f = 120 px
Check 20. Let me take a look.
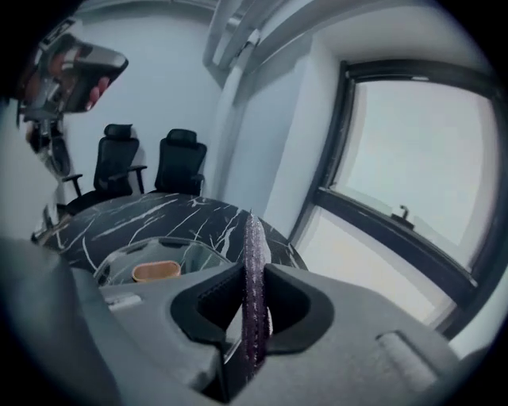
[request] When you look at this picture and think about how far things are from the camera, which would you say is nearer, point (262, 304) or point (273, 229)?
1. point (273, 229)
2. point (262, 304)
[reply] 2.
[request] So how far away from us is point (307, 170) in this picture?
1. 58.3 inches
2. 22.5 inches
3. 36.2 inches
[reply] 2.
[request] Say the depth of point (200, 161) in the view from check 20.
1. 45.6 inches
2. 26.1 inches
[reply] 1.
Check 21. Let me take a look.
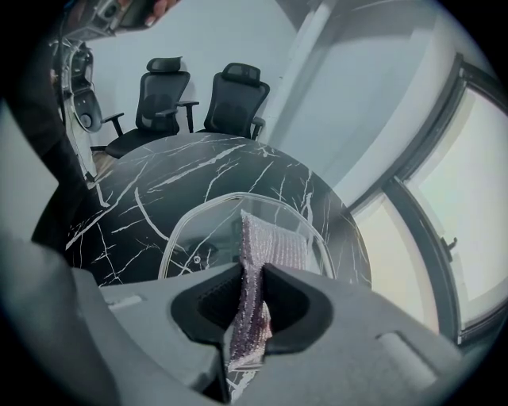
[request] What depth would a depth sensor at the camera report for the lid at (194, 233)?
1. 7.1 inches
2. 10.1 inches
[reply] 1.
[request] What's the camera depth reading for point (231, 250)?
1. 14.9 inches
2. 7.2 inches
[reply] 2.
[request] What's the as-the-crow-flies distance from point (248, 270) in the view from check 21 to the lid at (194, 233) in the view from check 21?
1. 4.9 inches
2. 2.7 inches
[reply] 1.
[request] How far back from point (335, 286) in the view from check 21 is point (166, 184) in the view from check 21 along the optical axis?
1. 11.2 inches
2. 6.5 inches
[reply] 2.
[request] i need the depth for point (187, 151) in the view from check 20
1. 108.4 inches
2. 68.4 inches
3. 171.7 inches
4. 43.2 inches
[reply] 4.
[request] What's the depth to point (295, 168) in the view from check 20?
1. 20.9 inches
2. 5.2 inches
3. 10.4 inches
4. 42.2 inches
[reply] 1.
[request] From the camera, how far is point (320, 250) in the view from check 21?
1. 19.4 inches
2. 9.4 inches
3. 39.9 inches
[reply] 2.
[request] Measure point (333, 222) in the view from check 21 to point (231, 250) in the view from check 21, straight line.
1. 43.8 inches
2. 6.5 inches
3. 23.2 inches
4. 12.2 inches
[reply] 4.
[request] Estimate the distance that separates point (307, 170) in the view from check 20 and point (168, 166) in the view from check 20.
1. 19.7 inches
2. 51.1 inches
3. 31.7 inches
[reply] 2.
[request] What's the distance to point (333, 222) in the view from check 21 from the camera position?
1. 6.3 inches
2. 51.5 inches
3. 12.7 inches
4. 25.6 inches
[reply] 3.
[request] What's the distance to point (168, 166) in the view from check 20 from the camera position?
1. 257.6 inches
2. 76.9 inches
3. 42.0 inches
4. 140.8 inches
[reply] 3.
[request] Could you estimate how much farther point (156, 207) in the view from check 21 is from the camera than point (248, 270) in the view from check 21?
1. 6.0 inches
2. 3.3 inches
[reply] 2.
